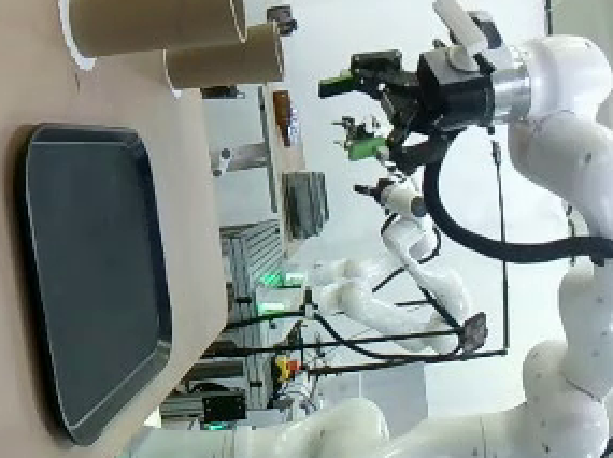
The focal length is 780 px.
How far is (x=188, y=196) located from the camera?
1.162 metres

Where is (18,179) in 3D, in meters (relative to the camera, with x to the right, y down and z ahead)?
(-0.217, -0.040, 0.562)

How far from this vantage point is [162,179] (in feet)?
3.332

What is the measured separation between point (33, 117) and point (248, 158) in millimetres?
2123

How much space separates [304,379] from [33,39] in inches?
100.87

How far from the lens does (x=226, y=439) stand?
1106 millimetres

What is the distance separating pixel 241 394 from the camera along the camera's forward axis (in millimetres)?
2663

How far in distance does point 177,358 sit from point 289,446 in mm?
222

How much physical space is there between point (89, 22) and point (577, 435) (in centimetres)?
77.1

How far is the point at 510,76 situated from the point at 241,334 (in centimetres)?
211.1

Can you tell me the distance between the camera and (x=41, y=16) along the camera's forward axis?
0.631 meters

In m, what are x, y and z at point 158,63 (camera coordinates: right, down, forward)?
(-0.199, -0.231, 1.051)

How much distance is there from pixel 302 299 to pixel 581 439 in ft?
6.911

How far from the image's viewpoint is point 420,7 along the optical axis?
3714 mm

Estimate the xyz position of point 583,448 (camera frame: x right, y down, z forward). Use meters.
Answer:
(0.377, 0.279, 0.968)

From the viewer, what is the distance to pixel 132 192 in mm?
858

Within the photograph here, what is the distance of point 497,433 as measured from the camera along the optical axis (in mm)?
1043

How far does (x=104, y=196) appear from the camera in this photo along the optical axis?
763mm
